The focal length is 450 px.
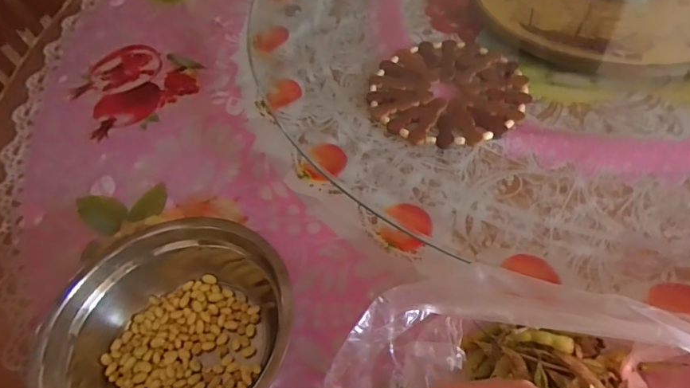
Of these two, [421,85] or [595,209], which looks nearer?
[595,209]

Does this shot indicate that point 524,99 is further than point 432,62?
No

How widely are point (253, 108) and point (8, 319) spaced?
284 mm

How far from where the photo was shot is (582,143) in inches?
15.56

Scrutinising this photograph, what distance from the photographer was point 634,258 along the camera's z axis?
32.6 cm

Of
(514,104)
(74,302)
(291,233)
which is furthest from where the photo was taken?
(514,104)

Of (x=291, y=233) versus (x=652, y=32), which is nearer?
(x=291, y=233)

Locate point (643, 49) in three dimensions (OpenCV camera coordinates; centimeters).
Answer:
(29.6, -14.2, 43.7)

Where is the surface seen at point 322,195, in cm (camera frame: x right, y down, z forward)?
(-1.9, 0.2, 41.4)

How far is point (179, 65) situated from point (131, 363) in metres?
0.36

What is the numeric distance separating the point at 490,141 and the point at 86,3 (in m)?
0.59

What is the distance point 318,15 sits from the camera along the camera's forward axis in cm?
58.2

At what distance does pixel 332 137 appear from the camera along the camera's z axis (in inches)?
17.68

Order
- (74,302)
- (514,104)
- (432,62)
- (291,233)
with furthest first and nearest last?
(432,62) > (514,104) > (291,233) > (74,302)

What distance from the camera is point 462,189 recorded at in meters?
0.39

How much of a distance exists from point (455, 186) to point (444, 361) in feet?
0.55

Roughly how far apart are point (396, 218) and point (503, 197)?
95 mm

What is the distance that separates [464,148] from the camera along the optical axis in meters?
0.41

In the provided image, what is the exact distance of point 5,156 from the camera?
50.8 centimetres

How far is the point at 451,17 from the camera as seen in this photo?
54.5 centimetres

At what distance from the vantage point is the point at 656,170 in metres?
0.37

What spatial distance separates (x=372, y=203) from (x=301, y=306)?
0.10m

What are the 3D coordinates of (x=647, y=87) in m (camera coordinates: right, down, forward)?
(0.289, -0.102, 0.418)
